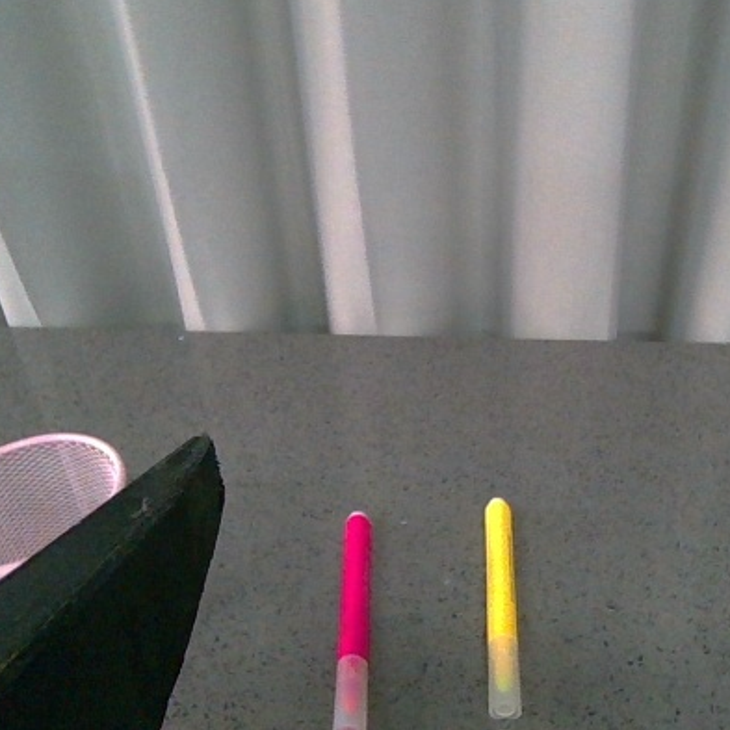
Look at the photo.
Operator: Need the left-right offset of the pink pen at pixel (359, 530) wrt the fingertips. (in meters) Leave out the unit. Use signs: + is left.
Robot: 0.065
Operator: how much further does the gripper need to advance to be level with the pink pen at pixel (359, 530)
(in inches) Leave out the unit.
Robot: 9.5
